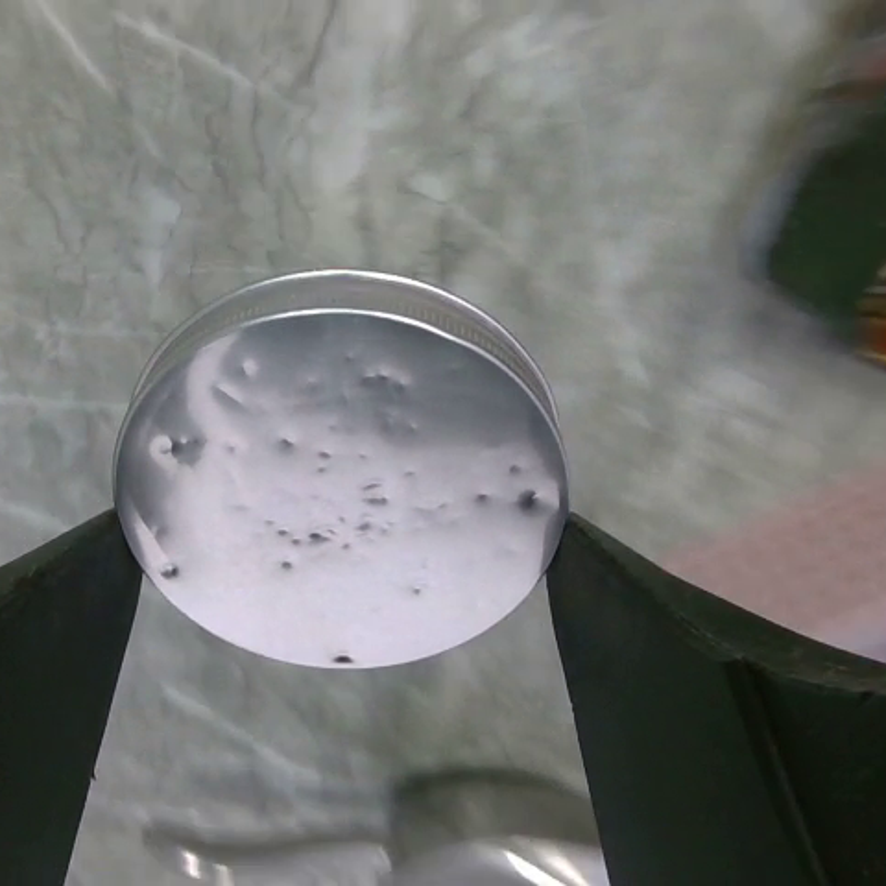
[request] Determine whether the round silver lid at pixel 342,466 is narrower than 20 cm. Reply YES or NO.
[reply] YES
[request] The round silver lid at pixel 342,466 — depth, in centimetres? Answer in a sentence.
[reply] The distance from the camera to the round silver lid at pixel 342,466 comes out to 12.6 cm.
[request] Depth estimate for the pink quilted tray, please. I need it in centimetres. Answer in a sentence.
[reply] The distance from the camera to the pink quilted tray is 25.0 cm.
